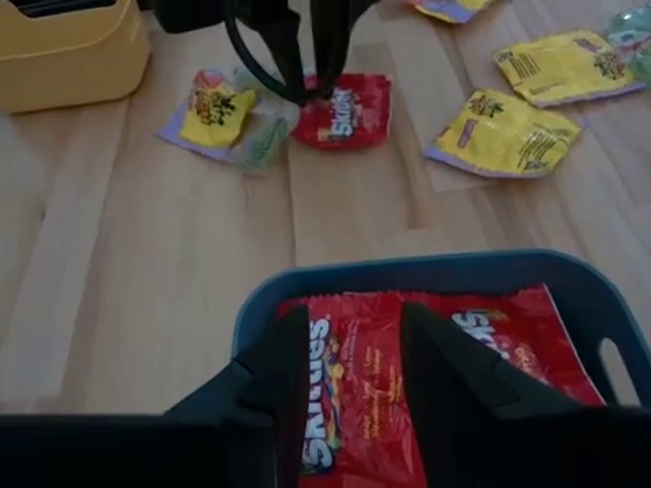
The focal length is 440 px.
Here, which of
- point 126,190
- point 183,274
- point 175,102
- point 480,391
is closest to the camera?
point 480,391

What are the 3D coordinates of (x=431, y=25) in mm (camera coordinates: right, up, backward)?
(93, 192, -392)

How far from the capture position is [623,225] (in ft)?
0.861

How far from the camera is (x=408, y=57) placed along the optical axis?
0.369 metres

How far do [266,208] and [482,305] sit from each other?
0.503ft

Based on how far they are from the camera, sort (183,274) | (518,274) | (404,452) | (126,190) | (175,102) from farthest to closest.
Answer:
(175,102) > (126,190) > (183,274) > (518,274) > (404,452)

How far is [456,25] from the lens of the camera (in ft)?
1.277

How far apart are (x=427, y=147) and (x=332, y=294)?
6.11 inches

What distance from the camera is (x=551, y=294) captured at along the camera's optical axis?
0.201 meters

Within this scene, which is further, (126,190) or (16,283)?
(126,190)

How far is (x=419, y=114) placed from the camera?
33.1 centimetres

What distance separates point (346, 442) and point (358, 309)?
0.175ft

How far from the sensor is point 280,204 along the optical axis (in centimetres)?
29.7

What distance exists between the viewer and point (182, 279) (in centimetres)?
27.0

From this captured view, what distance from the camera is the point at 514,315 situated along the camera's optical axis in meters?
0.197

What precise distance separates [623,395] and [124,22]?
0.401 m

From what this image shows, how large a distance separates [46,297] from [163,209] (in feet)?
0.306

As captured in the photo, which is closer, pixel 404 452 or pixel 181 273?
pixel 404 452

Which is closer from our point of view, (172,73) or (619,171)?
(619,171)

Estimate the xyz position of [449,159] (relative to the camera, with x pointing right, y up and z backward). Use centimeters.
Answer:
(8.2, 5.7, -30.0)

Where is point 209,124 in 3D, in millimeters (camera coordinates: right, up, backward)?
(-90, 93, -337)

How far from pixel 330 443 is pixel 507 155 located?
214 mm

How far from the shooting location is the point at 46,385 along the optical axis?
240 millimetres
